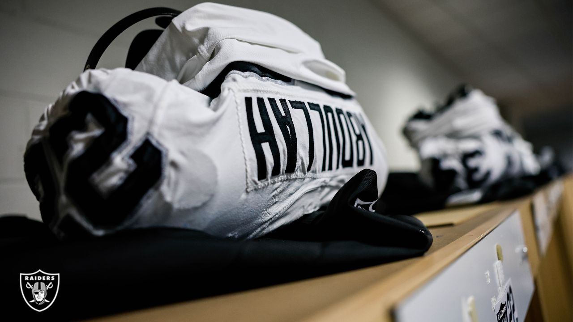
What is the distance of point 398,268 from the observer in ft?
0.82

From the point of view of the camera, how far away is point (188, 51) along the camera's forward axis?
41 centimetres

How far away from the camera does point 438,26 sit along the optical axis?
226 centimetres

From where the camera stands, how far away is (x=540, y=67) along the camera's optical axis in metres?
3.18

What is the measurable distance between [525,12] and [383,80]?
1070mm

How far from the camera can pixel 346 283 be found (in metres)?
0.23

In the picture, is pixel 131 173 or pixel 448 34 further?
pixel 448 34

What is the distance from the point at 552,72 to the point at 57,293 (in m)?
4.10

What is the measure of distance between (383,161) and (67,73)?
46 centimetres

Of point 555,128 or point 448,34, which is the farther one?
point 555,128

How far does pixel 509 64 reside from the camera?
3.02 metres

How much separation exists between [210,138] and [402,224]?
0.54 ft

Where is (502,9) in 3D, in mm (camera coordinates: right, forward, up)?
(1186, 2078, 832)

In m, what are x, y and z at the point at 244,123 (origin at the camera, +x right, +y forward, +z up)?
(-0.04, 0.33, 0.03)

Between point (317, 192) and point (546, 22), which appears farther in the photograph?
point (546, 22)

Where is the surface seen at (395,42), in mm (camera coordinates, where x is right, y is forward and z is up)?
(588, 2033, 638)

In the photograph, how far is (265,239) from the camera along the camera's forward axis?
33 centimetres

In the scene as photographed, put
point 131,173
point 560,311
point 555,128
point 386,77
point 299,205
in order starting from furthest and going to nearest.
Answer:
1. point 555,128
2. point 386,77
3. point 560,311
4. point 299,205
5. point 131,173

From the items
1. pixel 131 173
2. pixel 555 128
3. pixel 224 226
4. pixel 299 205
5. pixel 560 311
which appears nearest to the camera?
pixel 131 173

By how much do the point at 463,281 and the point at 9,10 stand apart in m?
0.57

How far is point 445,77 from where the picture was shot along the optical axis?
284 centimetres

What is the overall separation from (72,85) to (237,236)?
19 centimetres

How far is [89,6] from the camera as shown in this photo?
52 centimetres
